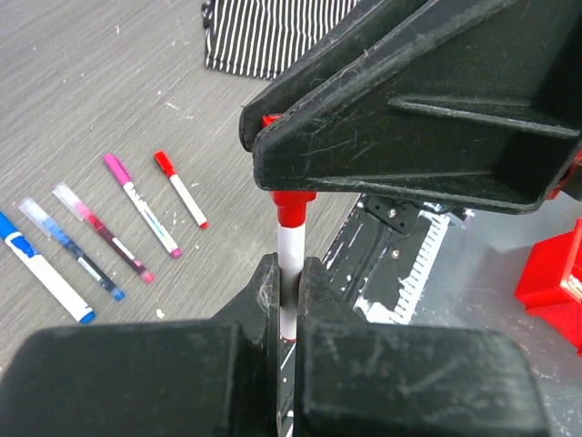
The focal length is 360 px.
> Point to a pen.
(289, 241)
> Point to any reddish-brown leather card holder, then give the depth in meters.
Not in the image
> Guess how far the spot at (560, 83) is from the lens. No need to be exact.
0.09 m
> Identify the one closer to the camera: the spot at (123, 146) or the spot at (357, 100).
The spot at (357, 100)
